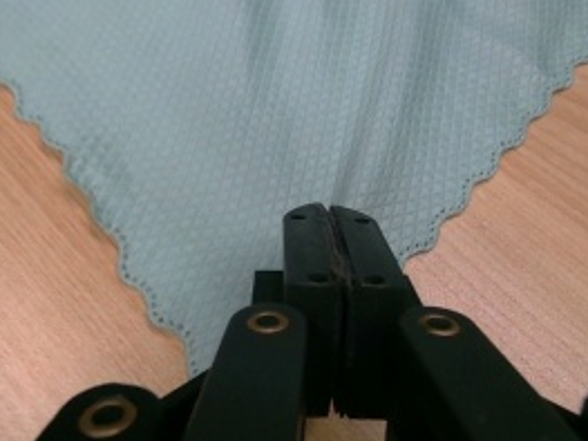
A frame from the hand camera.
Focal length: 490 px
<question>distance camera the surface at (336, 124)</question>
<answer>0.133 meters.</answer>
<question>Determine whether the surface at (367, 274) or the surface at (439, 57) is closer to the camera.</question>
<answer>The surface at (367, 274).</answer>
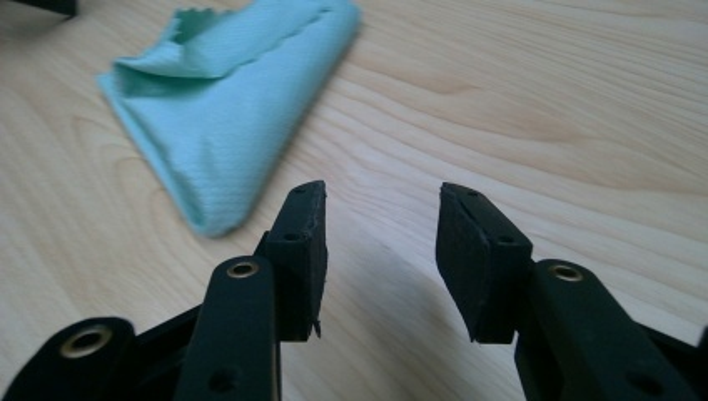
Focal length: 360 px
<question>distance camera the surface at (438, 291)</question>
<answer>0.119 meters.</answer>
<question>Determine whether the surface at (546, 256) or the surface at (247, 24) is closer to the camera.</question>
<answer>The surface at (546, 256).</answer>
